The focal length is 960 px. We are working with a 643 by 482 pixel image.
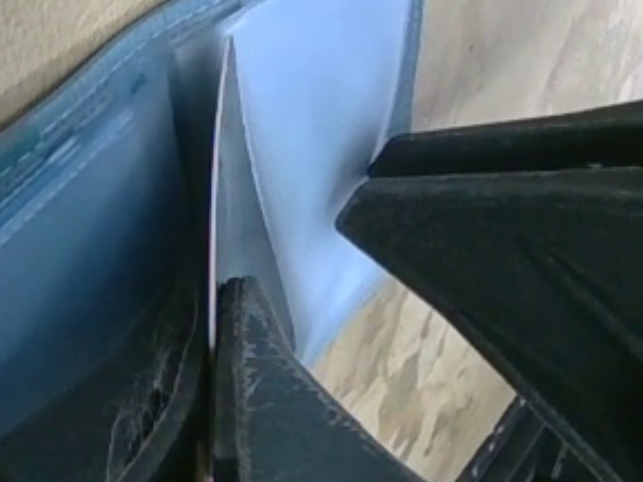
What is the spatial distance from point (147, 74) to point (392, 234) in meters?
0.067

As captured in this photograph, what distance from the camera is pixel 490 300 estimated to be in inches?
7.32

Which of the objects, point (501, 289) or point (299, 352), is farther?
point (299, 352)

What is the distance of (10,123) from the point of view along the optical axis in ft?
0.398

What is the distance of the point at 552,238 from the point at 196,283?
67mm

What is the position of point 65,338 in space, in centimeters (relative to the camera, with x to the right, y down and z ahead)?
(-3.7, 1.4, 13.9)

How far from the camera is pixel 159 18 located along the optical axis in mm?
138

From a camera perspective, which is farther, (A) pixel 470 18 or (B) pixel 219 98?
(A) pixel 470 18

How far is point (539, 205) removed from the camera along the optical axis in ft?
0.563

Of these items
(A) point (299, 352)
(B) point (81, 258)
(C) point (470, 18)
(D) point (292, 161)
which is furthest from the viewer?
(C) point (470, 18)

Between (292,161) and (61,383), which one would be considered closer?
(61,383)

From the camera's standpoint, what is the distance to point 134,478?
2.94 inches

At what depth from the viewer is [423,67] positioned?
0.747ft

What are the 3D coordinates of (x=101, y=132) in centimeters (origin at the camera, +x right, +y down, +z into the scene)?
(-3.1, -1.5, 13.3)

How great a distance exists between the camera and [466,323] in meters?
0.190

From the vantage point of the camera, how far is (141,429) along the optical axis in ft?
0.285

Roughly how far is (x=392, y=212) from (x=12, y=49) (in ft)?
0.286

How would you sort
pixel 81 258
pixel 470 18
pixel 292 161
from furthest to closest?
pixel 470 18 > pixel 292 161 > pixel 81 258

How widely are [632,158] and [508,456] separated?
0.848 feet

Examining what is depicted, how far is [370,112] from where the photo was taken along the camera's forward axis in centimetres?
19.5

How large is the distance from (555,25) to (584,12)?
0.103 feet

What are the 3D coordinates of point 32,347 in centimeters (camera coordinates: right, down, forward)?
(-4.1, 1.5, 13.4)

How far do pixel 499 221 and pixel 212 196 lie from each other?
5.5 centimetres
